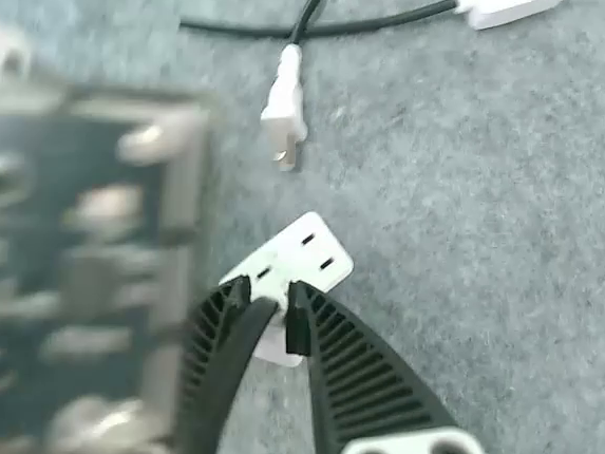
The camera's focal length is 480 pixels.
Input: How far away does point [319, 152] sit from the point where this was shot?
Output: ~22.2 centimeters
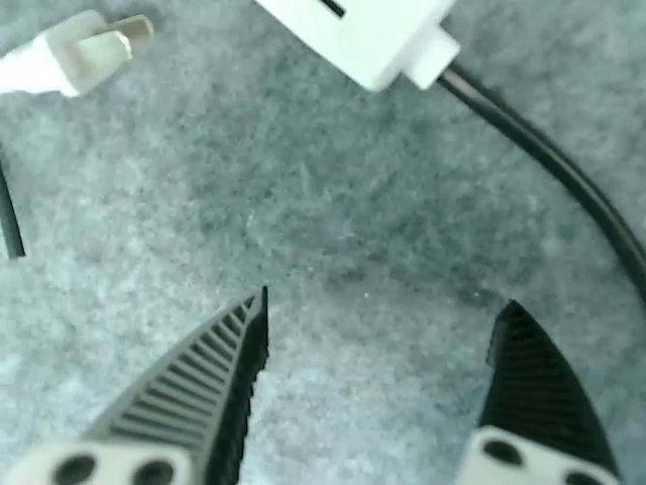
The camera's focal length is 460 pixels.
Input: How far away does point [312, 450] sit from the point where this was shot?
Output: ~15.2 centimeters
